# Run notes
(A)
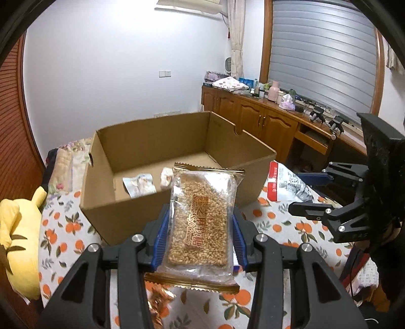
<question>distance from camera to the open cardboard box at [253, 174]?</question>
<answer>0.247 meters</answer>
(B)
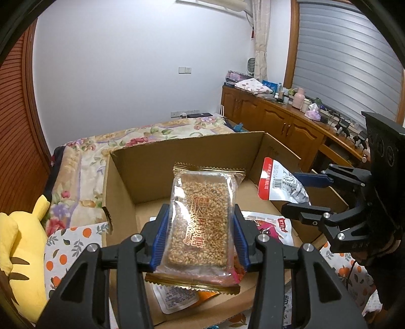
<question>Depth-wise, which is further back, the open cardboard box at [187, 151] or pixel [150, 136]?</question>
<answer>pixel [150, 136]</answer>
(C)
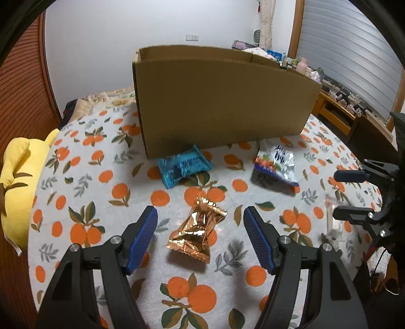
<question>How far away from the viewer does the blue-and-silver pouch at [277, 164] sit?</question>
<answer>0.185 meters</answer>
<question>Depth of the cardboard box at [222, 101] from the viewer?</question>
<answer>0.163 meters</answer>
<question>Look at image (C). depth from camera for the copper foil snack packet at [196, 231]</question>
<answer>0.119 meters</answer>
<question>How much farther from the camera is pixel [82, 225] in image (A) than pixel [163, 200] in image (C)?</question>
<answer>0.070 meters</answer>
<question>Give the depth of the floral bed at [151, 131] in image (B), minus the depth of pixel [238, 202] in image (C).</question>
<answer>0.958 meters</answer>
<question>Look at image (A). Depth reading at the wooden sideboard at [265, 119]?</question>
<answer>1.398 meters</answer>
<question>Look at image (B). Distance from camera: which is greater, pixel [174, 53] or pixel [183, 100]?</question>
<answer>pixel [183, 100]</answer>
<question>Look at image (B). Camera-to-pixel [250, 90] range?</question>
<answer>1.511 meters</answer>
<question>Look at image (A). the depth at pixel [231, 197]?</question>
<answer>0.113 meters</answer>
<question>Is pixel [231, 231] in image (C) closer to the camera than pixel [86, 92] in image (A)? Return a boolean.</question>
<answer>true</answer>
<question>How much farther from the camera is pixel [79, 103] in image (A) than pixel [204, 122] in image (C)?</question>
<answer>1.141 meters</answer>
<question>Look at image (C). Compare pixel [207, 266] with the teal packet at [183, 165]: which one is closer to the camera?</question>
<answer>pixel [207, 266]</answer>
